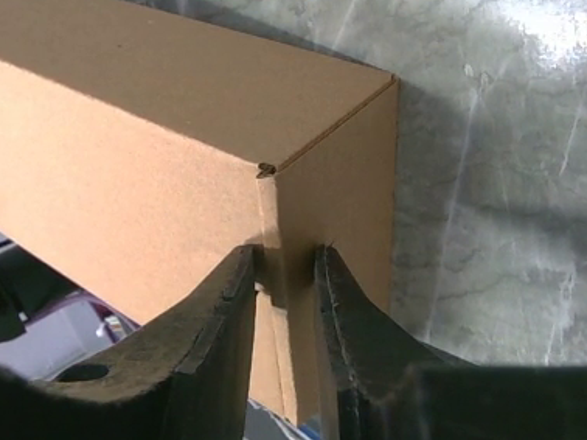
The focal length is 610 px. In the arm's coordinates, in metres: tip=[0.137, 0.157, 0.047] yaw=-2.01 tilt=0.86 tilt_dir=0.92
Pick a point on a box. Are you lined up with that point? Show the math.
Box: pixel (131, 140)
Where the gripper would land, going straight down: (357, 214)
Error right in the picture ≈ -0.042 m
Error up in the picture ≈ 0.020 m
Picture right, in the arm's axes = (cos(yaw), sin(yaw)) = (cos(-2.01), sin(-2.01)) = (-0.425, -0.905)
Picture up, in the arm's axes = (-sin(yaw), cos(yaw)) = (0.905, -0.425)
Move = error right × picture right + error up × picture up = -0.042 × (-0.425, -0.905) + 0.020 × (0.905, -0.425) = (0.036, 0.030) m
New position = tip + move = (0.137, 0.157) + (0.036, 0.030) = (0.173, 0.187) m
Length of the move = √(0.036² + 0.030²) = 0.047 m
Lined up (within 0.02 m)? 0.047 ≥ 0.02, so no
